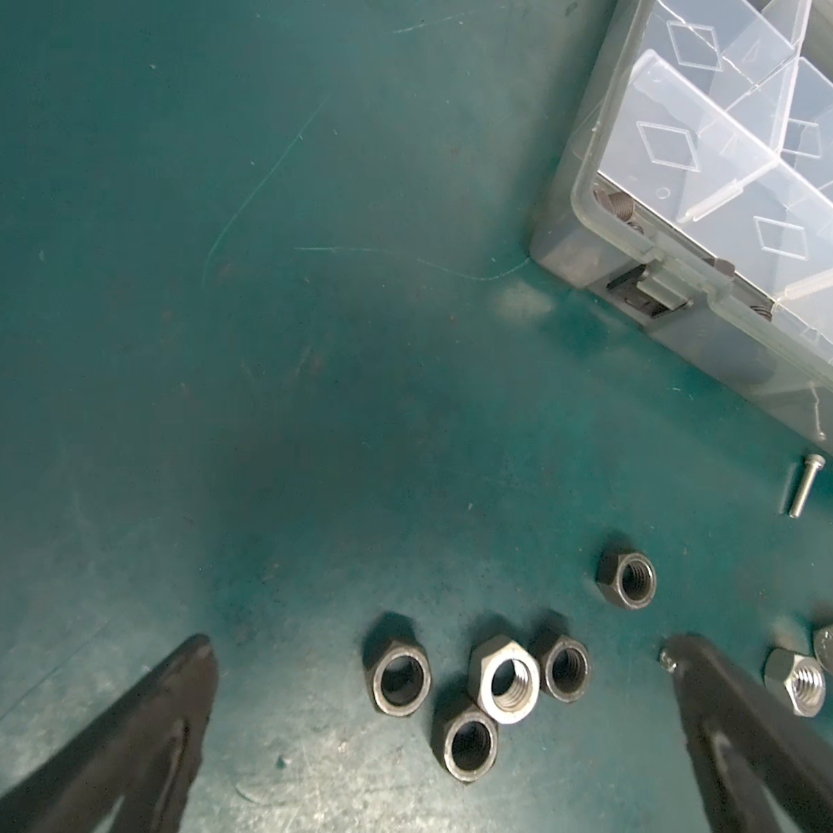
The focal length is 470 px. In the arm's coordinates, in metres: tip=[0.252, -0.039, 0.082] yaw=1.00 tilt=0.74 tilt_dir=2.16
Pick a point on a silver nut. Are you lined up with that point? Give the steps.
Silver nut: at (507, 698)
Where the gripper would land, going straight down: (362, 603)
Offset right in the picture ≈ 0.054 m
Offset up in the picture ≈ -0.033 m
Picture right, in the arm's axes = (cos(yaw), sin(yaw)) = (cos(1.00), sin(1.00)) = (0.540, 0.841)
Picture up, in the arm's axes = (-sin(yaw), cos(yaw)) = (-0.841, 0.540)
Move = offset right × picture right + offset up × picture up = 0.054 × (0.540, 0.841) + (-0.033) × (-0.841, 0.540) = (0.057, 0.028) m
New position = tip + move = (0.252, -0.039) + (0.057, 0.028) = (0.309, -0.011) m
Length of the move = √(0.057² + 0.028²) = 0.064 m
Lined up (within 0.02 m)? 0.064 ≥ 0.02, so no
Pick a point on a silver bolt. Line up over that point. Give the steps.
Silver bolt: at (813, 464)
Where the gripper would land, going straight down: (362, 603)
Offset right in the picture ≈ 0.243 m
Offset up in the picture ≈ 0.051 m
Picture right, in the arm's axes = (cos(yaw), sin(yaw)) = (cos(1.00), sin(1.00)) = (0.540, 0.841)
Picture up, in the arm's axes = (-sin(yaw), cos(yaw)) = (-0.841, 0.540)
Move = offset right × picture right + offset up × picture up = 0.243 × (0.540, 0.841) + 0.051 × (-0.841, 0.540) = (0.088, 0.232) m
New position = tip + move = (0.252, -0.039) + (0.088, 0.232) = (0.340, 0.193) m
Length of the move = √(0.088² + 0.232²) = 0.248 m
Lined up before the move (within 0.02 m)? 0.248 ≥ 0.02, so no
